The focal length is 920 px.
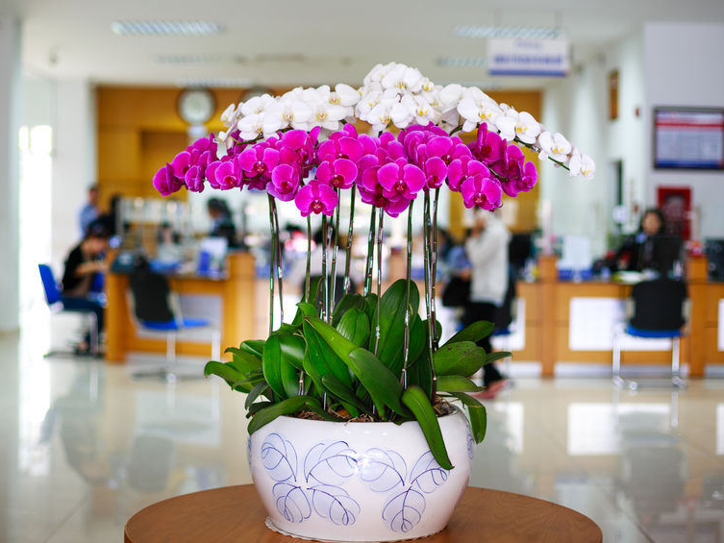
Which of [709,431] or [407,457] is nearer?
[407,457]

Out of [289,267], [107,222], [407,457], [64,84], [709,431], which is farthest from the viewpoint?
[64,84]

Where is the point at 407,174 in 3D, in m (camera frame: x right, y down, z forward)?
(0.07, -0.15, 1.38)

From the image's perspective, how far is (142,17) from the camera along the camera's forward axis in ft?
34.2

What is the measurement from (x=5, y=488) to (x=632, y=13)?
27.1ft

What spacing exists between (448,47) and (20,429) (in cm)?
823

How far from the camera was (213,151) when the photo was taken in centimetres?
160

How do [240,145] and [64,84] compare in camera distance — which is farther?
[64,84]

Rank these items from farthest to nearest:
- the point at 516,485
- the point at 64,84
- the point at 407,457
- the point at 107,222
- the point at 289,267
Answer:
1. the point at 64,84
2. the point at 107,222
3. the point at 289,267
4. the point at 516,485
5. the point at 407,457

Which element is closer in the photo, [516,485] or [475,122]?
[475,122]

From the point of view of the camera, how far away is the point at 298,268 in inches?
289

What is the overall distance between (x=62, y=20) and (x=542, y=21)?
553 centimetres

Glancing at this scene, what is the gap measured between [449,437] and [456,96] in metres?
0.57

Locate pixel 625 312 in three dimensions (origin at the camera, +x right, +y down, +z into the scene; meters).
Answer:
(2.23, 0.35, 7.77)

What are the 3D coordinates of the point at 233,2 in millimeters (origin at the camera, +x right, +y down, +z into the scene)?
(-1354, -2830, 9668)

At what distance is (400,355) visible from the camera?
156cm

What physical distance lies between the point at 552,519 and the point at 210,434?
12.5 ft

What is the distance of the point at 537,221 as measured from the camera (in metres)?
10.9

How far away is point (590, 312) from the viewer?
26.0 feet

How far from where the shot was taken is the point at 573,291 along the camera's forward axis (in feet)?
25.9

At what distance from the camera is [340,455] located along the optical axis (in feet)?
4.66

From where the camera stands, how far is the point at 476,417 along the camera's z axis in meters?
1.66

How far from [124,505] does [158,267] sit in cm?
514
